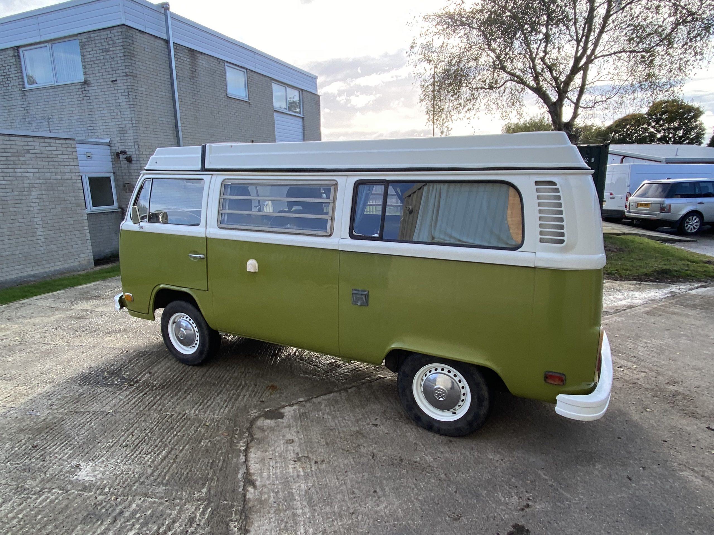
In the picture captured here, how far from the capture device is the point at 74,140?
354 inches

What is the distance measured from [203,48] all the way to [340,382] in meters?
12.2

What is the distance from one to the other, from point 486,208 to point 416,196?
554 millimetres

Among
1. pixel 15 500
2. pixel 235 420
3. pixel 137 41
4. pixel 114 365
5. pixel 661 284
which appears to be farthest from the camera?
pixel 137 41

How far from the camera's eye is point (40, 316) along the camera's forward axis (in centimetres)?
637

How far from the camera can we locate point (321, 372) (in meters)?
4.55

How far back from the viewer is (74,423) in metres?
3.59

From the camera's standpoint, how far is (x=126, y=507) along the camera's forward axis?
2.67m

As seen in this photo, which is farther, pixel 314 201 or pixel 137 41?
pixel 137 41

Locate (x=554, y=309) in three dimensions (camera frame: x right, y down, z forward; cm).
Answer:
(135, 29, 283)

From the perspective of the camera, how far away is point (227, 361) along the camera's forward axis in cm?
485

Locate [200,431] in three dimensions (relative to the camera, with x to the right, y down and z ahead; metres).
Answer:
(-1.31, 1.38, 3.46)

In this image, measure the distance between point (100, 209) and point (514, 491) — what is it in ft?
37.6

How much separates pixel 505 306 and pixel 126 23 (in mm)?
11553

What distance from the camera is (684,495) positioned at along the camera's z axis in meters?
2.74

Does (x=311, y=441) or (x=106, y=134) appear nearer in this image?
(x=311, y=441)

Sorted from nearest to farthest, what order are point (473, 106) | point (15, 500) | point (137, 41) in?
point (15, 500)
point (137, 41)
point (473, 106)

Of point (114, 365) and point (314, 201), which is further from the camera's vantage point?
point (114, 365)

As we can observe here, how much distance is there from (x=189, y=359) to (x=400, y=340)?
2671 mm

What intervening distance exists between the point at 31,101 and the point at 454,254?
1374 cm

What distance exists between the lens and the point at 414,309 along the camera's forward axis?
10.8 feet

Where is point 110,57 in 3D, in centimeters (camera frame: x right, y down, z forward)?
(-616, -525, 1033)

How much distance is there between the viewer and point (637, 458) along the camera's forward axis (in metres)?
3.12
